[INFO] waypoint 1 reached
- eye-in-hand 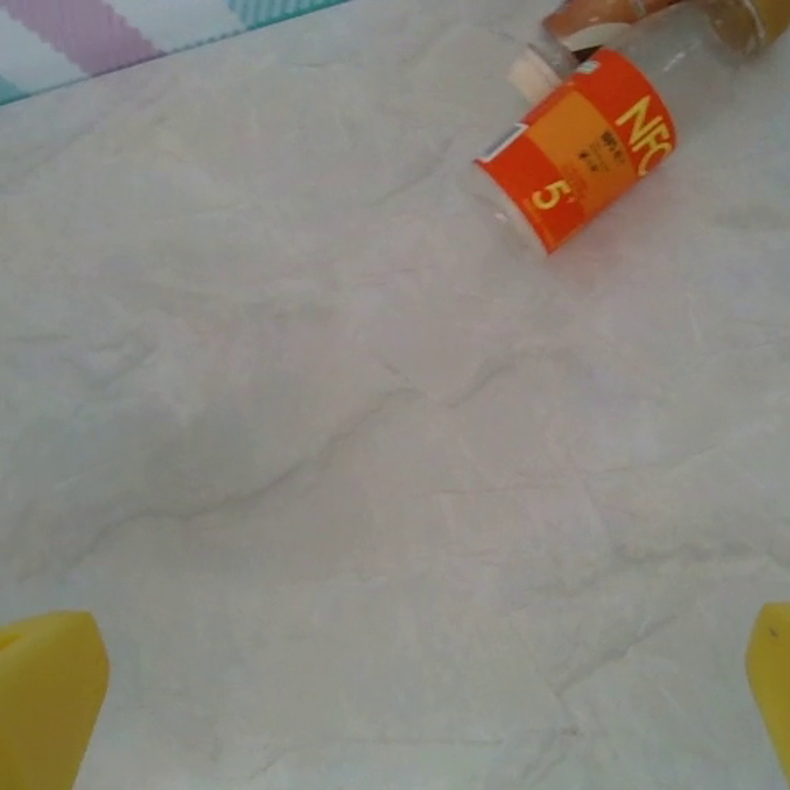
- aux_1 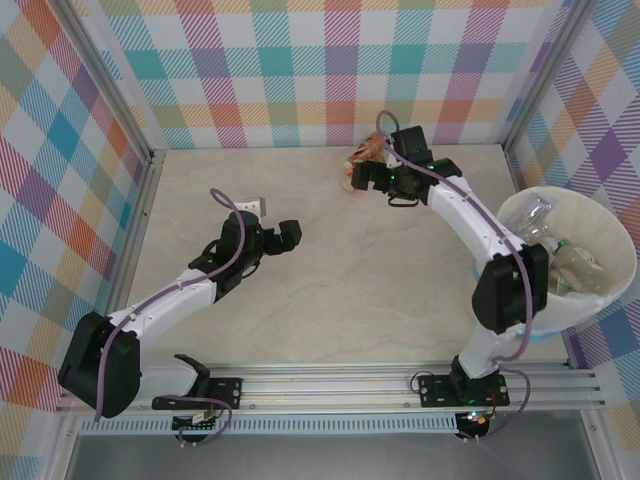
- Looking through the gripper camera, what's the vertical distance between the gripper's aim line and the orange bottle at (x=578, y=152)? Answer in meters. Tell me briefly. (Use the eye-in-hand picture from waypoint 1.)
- Estimate: 0.045 metres up.
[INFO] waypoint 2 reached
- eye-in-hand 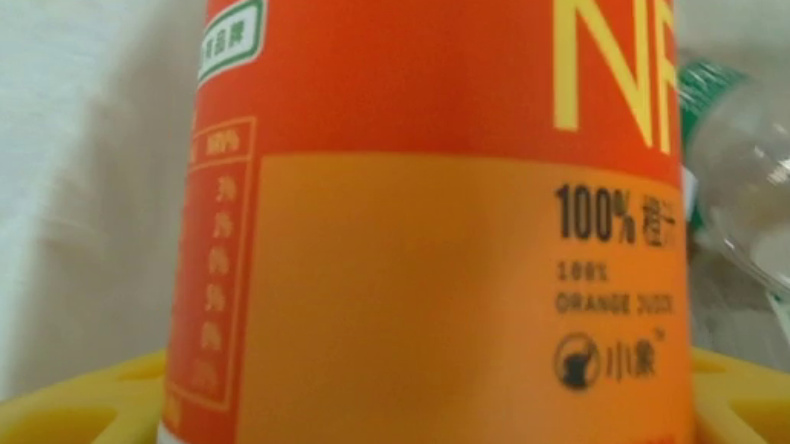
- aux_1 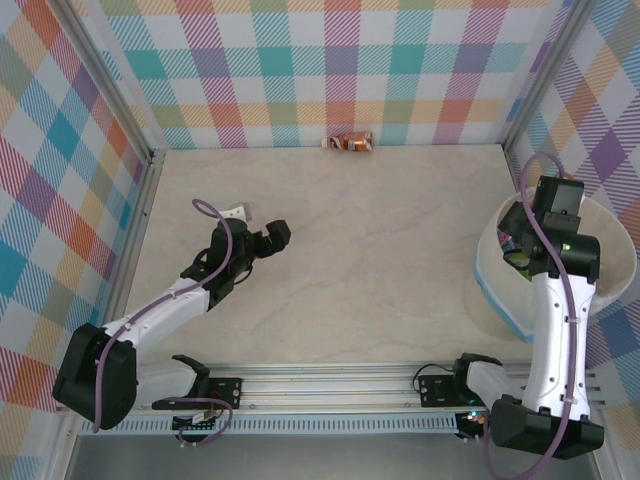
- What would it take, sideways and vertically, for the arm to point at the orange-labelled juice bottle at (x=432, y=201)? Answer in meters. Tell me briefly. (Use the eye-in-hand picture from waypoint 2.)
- Adjust 0.001 metres to the right and 0.044 metres up.
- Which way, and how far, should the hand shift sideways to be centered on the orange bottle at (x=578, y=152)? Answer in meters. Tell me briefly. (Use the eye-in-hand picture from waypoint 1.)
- Probably 0.069 metres to the right.
